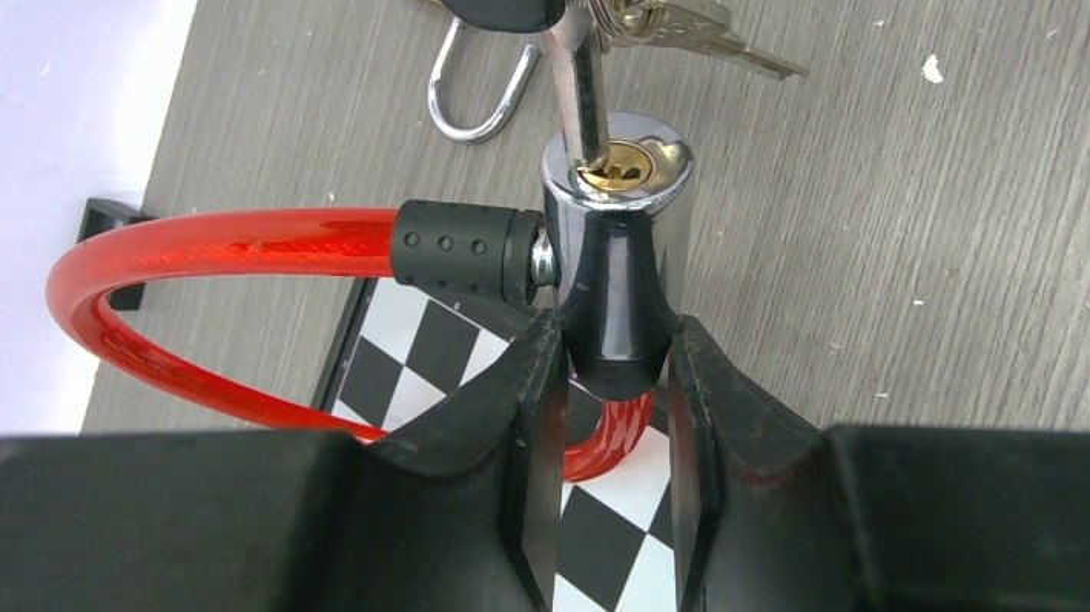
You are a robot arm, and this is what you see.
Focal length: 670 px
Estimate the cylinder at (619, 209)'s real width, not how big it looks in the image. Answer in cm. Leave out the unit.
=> 2.2
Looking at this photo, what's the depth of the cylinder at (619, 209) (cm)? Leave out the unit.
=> 9.7
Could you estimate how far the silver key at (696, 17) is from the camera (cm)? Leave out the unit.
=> 9.1
